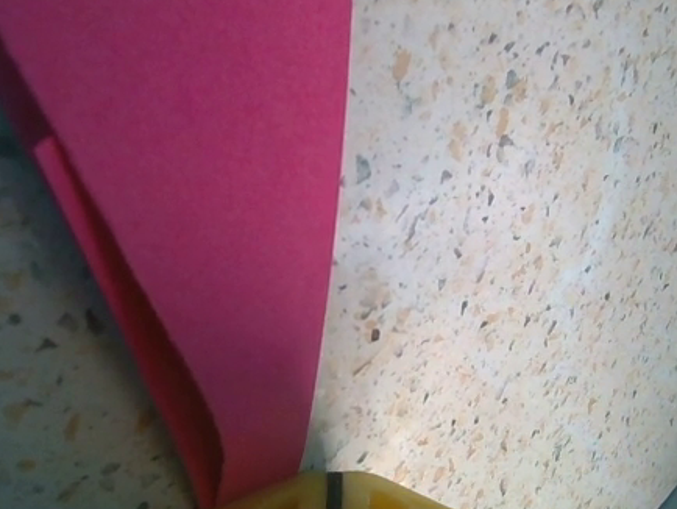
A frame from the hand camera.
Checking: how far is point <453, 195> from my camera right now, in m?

0.094 m

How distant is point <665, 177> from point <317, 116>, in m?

0.119 m

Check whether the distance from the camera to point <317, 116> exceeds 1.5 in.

Yes

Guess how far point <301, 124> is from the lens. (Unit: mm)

66 mm

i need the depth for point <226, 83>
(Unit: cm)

5.9 cm

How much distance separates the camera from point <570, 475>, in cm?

17.2 cm

